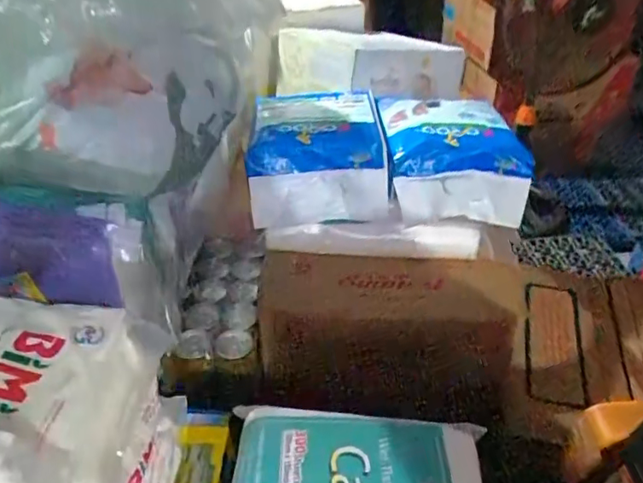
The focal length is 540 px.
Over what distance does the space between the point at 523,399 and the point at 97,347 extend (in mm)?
679

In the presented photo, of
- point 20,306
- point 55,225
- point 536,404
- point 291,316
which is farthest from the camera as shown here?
point 536,404

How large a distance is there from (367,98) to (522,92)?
105.6 cm

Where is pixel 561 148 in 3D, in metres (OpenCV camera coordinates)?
(0.731, -0.282, 1.643)

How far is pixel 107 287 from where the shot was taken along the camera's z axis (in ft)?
2.131

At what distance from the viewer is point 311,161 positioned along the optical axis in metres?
0.663

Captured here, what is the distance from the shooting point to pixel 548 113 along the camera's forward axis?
1.690 metres

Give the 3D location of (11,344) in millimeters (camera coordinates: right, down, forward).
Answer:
(-251, 83, 437)

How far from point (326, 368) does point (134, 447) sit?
0.372 metres

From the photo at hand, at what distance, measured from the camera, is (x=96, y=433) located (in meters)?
0.410

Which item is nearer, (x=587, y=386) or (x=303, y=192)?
(x=303, y=192)

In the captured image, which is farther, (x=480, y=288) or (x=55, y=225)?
(x=480, y=288)

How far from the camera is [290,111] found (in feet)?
2.393

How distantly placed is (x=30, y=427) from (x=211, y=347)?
364 mm

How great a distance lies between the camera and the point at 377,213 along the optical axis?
2.339 ft

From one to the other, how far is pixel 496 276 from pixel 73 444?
61.0cm

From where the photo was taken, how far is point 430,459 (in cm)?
43.7

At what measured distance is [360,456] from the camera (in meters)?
0.434

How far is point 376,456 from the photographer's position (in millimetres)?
436

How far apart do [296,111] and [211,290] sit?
282 millimetres

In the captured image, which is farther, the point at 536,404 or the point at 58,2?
the point at 536,404

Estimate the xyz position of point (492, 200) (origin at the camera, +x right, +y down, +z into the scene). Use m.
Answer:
(0.215, -0.051, 0.679)

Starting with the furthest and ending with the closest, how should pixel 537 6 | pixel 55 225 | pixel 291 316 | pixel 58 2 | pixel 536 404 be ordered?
pixel 537 6
pixel 536 404
pixel 291 316
pixel 55 225
pixel 58 2
